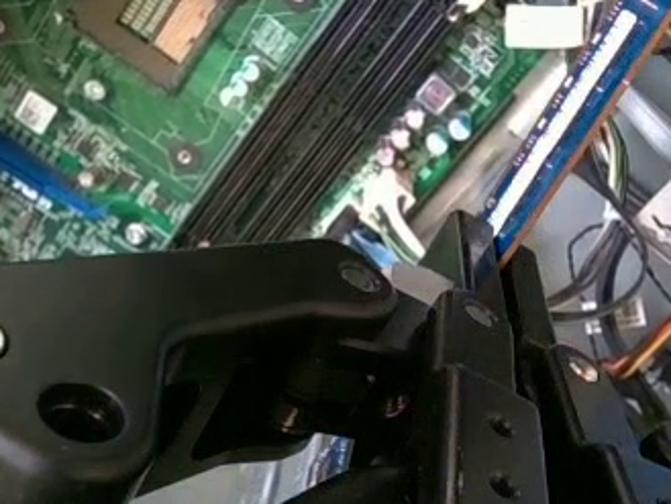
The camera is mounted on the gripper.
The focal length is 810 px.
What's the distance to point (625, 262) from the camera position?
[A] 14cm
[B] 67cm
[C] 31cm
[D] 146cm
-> [C]
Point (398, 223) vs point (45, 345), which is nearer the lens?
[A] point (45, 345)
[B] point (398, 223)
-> [A]
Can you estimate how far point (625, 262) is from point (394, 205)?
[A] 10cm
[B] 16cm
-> [A]
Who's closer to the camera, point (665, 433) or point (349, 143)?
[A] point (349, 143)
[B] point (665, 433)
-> [B]
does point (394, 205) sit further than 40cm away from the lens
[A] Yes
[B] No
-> [B]
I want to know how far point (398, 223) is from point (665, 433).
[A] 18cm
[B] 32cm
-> [A]
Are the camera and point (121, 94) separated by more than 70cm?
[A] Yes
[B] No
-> [B]
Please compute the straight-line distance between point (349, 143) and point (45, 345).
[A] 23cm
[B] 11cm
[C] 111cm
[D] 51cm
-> [A]
